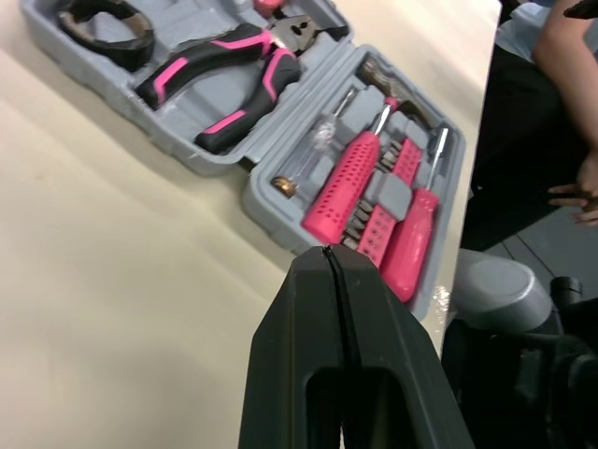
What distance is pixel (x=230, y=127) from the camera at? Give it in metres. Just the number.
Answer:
0.190
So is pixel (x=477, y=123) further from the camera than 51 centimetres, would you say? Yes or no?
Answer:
No.
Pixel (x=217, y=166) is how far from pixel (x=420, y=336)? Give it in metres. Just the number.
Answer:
0.143
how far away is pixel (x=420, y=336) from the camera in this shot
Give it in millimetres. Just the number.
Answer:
64
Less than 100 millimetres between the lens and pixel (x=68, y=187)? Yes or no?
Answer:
No.
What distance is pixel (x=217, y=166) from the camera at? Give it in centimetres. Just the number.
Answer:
18.4
